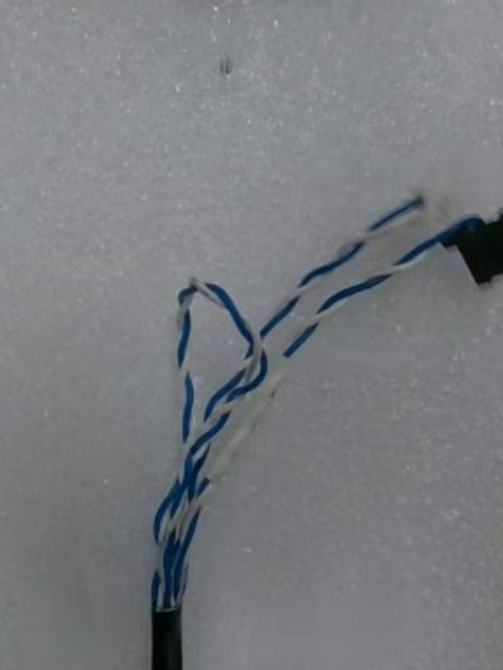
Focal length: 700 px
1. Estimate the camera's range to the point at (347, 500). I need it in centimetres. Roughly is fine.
12 centimetres
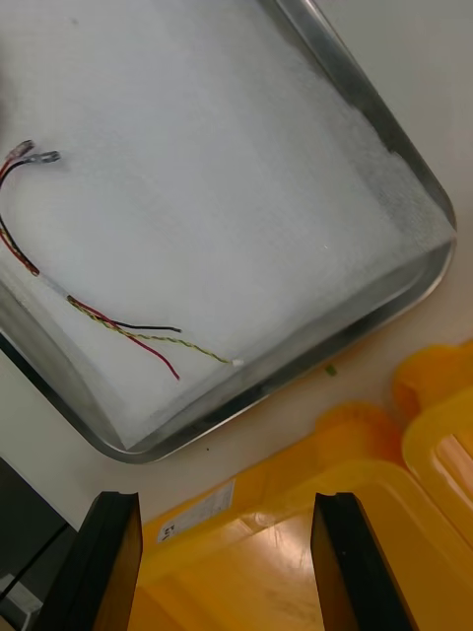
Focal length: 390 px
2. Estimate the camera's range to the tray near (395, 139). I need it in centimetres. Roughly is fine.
17 centimetres
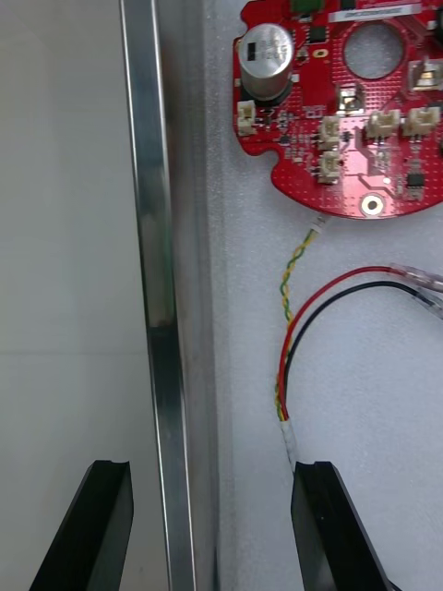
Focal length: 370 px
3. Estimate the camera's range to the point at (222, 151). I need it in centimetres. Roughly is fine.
13 centimetres
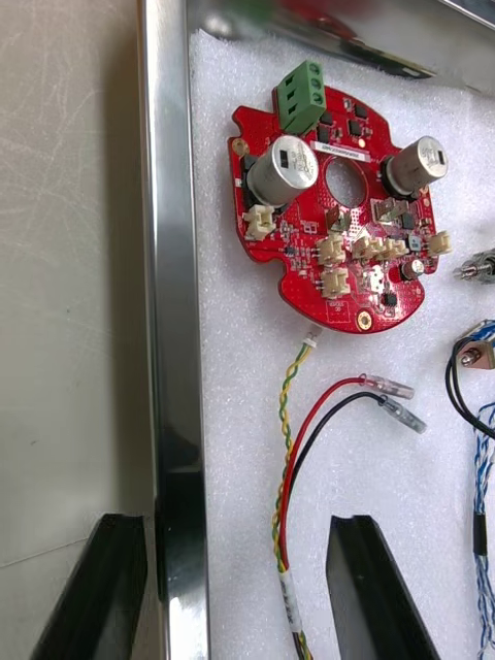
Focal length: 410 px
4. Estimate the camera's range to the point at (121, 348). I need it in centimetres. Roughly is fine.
12 centimetres
